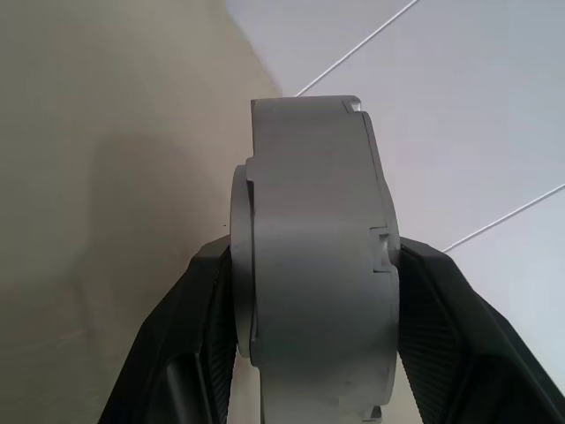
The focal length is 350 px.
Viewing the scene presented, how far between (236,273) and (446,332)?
0.04 metres

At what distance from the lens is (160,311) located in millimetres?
65

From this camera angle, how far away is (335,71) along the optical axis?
1.937 feet

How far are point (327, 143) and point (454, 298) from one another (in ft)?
0.16

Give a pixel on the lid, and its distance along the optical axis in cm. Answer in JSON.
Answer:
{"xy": [318, 221], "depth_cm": 7.7}

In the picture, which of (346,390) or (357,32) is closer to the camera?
(346,390)

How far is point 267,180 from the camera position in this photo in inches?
3.25

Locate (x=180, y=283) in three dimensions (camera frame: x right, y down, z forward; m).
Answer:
(-0.021, 0.015, 0.071)

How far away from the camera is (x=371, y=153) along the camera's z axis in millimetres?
90

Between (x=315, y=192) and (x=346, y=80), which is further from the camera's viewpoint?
(x=346, y=80)

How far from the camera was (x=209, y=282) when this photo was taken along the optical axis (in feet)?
0.23

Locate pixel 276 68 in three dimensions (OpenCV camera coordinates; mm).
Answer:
(-9, -261, 611)

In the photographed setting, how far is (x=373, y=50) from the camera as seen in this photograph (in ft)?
1.87

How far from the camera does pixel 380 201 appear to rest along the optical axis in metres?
0.08

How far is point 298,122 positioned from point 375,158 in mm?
24

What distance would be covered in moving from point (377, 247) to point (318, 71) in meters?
0.58

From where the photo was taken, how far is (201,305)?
0.212ft
